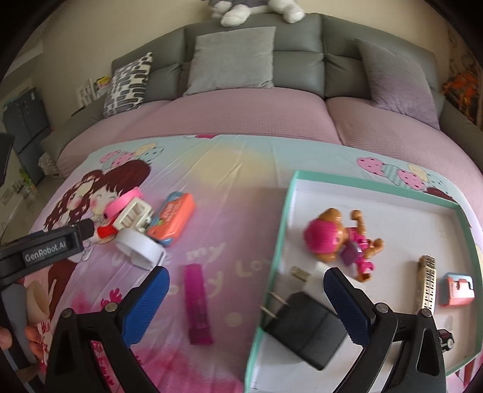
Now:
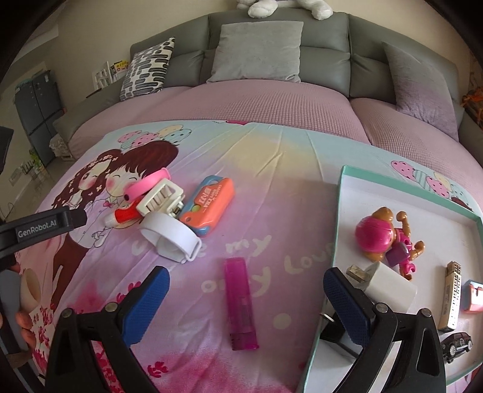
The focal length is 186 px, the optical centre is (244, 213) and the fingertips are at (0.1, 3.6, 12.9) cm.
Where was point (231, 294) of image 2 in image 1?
[188, 296]
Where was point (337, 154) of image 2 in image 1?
[299, 158]
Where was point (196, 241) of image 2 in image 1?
[161, 251]
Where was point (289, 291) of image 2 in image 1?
[239, 292]
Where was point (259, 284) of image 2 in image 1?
[213, 286]
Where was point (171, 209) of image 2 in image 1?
[140, 225]
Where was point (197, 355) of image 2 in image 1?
[164, 349]
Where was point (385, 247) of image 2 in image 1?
[334, 248]
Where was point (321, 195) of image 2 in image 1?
[276, 200]
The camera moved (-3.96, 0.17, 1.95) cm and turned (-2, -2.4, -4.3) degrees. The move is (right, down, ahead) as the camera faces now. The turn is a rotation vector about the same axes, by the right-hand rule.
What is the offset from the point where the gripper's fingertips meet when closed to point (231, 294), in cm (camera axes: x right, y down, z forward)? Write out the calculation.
Same point in image 1: (188, 296)
Lens distortion: too large to triangulate
Depth ~ 13.9 cm
Right of the camera ~ -1.1 cm
Down from the camera ~ 6.5 cm
Offset = (right, down, depth) - fingertips = (-1.1, 6.5, 13.9) - (0.1, 3.6, 12.9) = (-1.2, 2.9, 1.0) cm
Would the fingertips close on that exact spot? no
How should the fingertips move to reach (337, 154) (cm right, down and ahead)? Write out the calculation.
Same point in image 1: (299, 158)
Lens distortion: too large to triangulate
Depth ~ 25.2 cm
Right of the camera ~ 14.4 cm
Down from the camera ~ -9.2 cm
Offset = (right, down, depth) - fingertips = (14.4, -9.2, 25.2) - (0.1, 3.6, 12.9) = (14.3, -12.8, 12.3) cm
Would the fingertips close on that exact spot? no
